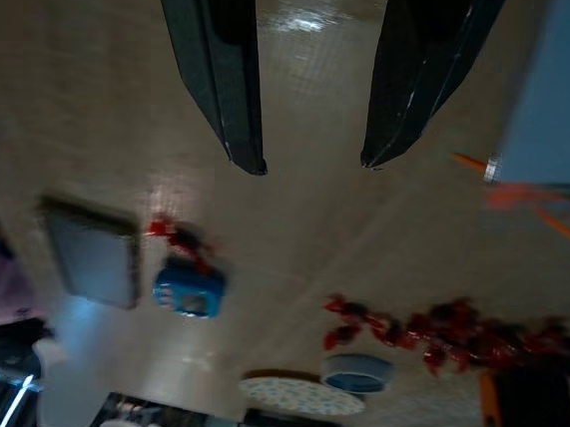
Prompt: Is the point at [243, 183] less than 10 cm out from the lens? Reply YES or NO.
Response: NO.

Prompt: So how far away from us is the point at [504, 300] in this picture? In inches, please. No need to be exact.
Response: 12 in.

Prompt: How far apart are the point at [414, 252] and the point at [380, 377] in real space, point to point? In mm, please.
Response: 236 mm.

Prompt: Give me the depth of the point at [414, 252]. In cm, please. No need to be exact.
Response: 27 cm.

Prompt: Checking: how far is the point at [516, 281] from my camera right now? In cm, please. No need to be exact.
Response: 28 cm.

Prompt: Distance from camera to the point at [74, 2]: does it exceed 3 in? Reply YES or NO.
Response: YES.

